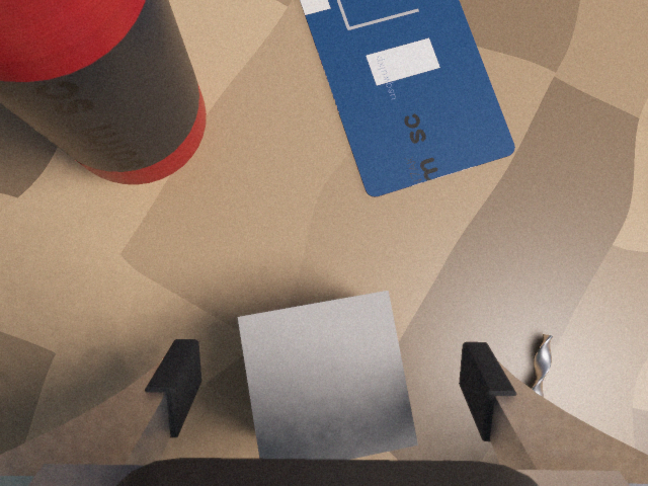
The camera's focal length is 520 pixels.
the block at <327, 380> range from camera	126 millimetres
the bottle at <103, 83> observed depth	104 millimetres
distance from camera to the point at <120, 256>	163 millimetres
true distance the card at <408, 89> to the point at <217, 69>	65 millimetres
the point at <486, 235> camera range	174 millimetres
